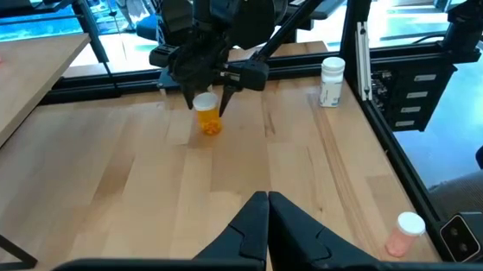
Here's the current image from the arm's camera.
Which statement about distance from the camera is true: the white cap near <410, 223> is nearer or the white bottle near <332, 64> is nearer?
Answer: The white cap is nearer.
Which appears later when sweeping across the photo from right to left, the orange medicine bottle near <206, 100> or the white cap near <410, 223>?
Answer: The orange medicine bottle.
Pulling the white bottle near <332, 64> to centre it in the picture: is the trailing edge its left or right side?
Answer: Right.
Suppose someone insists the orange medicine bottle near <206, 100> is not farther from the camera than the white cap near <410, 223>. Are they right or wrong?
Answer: Wrong.
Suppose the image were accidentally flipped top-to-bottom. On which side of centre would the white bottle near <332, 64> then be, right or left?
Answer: Right.
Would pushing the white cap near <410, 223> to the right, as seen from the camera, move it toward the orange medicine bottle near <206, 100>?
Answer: No.
